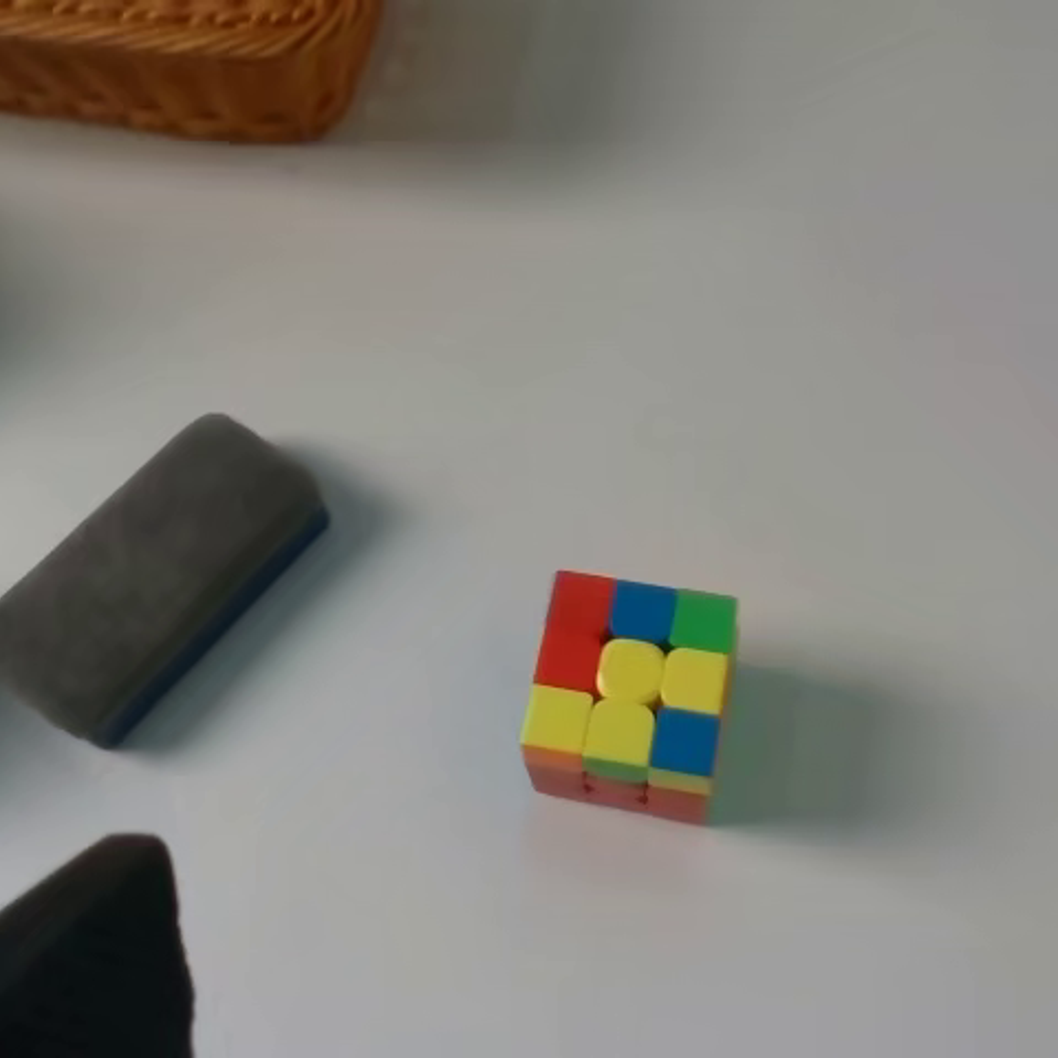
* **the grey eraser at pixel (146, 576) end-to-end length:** 4.3 inches
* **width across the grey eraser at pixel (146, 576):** 2.3 inches
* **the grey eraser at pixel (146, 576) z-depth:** 16.9 inches
